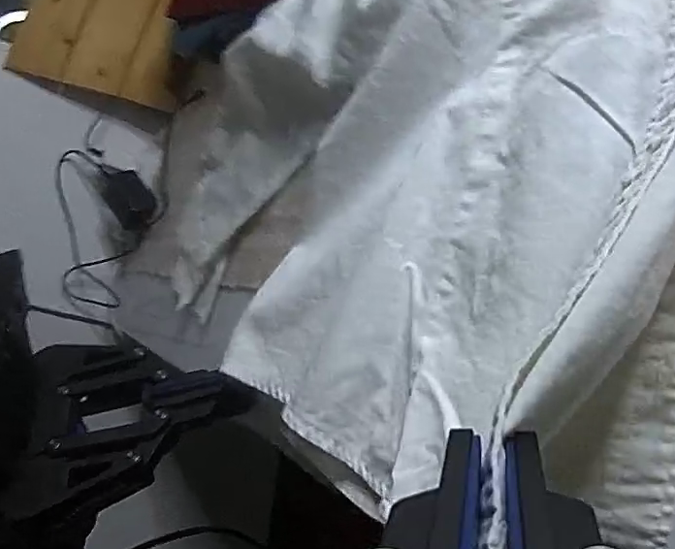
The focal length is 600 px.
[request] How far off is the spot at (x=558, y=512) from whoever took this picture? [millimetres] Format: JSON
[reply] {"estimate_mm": 85}
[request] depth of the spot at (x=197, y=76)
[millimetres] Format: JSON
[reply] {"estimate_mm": 708}
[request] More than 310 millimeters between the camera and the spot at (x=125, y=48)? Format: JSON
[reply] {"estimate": true}
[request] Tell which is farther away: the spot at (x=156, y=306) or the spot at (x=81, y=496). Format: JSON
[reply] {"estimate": "spot at (x=156, y=306)"}
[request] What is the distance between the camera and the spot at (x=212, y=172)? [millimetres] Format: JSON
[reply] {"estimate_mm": 513}
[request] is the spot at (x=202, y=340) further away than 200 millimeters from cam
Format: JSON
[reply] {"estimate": true}
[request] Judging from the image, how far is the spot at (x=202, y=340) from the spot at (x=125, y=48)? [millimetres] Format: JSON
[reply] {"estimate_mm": 444}
